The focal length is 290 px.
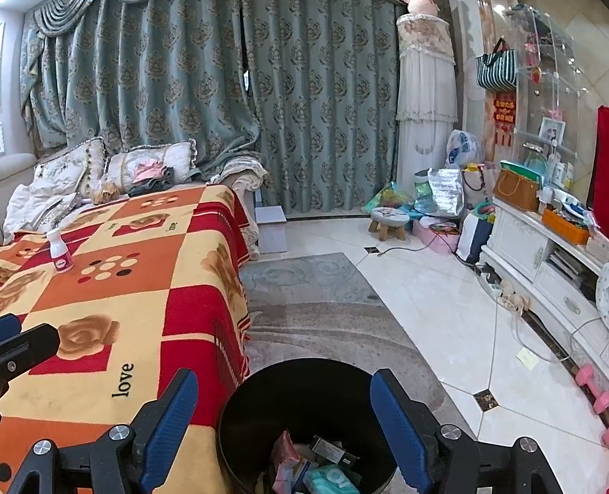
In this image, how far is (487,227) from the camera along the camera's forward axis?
58.96 inches

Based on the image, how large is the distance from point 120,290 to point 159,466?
19.15 inches

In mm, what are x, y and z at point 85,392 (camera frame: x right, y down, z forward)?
(-269, 166, 247)

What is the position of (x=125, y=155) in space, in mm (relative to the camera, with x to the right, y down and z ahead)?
(-1151, -660, 1600)

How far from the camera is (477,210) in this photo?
162.7cm

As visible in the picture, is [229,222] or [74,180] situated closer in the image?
[229,222]

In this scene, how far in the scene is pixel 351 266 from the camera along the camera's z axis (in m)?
1.528

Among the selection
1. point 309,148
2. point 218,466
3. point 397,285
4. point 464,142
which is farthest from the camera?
point 309,148

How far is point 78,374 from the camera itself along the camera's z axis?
27.0 centimetres

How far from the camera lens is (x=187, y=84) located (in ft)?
5.417

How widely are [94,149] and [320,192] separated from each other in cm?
177.5

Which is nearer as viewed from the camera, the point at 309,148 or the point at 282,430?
the point at 282,430

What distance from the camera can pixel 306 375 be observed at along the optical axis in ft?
1.120

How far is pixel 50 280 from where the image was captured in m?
0.487

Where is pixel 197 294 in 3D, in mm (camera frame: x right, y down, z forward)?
(-173, 74, 445)

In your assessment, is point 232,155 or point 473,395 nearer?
point 473,395

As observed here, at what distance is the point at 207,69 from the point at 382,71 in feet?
4.361

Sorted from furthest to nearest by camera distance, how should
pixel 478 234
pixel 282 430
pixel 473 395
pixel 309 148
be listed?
pixel 309 148 → pixel 478 234 → pixel 473 395 → pixel 282 430

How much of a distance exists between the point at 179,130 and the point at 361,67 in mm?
1455

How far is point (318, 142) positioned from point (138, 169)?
131.1cm

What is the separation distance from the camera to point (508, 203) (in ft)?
4.065

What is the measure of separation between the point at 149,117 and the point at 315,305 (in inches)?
64.86

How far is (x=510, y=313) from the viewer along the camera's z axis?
1.175 metres
